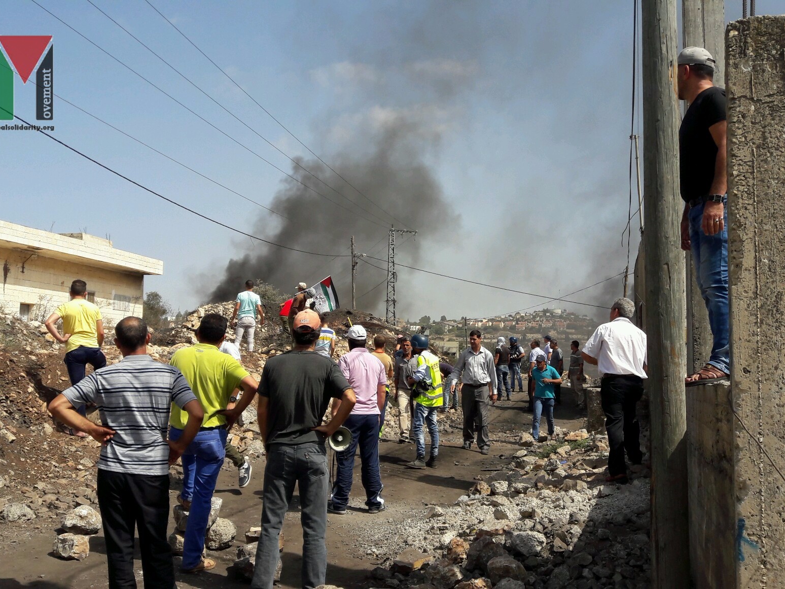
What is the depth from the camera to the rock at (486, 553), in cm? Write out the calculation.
Edges: (466, 568), (498, 543)
Physical size across the view: about 28.9 cm
Size in pixels = sqrt((498 - 466)^2 + (568 - 543)^2) = 41 px
Focal length: about 720 px
Depth = focal length * physical size / size in pixels = 720 * 28.9 / 41 = 507.5 cm
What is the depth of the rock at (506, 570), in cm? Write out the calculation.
Edges: (486, 571), (526, 571)
Physical size across the view: about 26.2 cm
Size in pixels = 526 - 486 = 40 px
Depth = focal length * physical size / size in pixels = 720 * 26.2 / 40 = 471.6 cm
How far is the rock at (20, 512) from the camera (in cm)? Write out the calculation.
Edges: (1, 514), (34, 513)
Physical size across the view: about 30.7 cm
Size in pixels = sqrt((34 - 1)^2 + (514 - 513)^2) = 33 px
Depth = focal length * physical size / size in pixels = 720 * 30.7 / 33 = 669.8 cm
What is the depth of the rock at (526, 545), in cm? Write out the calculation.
Edges: (510, 543), (545, 543)
Physical size across the view: about 24.8 cm
Size in pixels = 545 - 510 = 35 px
Depth = focal length * physical size / size in pixels = 720 * 24.8 / 35 = 510.2 cm
